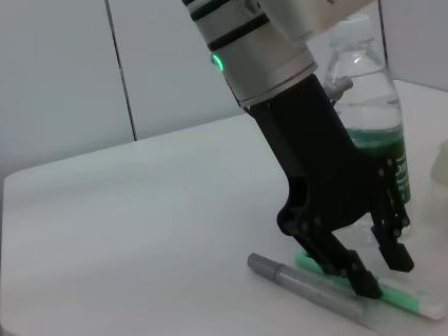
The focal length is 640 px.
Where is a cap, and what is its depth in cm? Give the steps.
Location: (352, 31)
Endpoints: (330, 33), (371, 26)
Size in the image = sqrt((371 - 330)**2 + (33 - 26)**2) = 42 px
Actual size ~ 3.0 cm
Depth = focal length * actual size / size in the image = 640 * 3.0 / 42 = 45.7 cm
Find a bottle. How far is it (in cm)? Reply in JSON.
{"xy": [369, 109], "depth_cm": 48.2}
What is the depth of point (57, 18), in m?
0.875
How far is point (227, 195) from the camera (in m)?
0.657
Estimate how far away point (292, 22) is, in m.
0.366
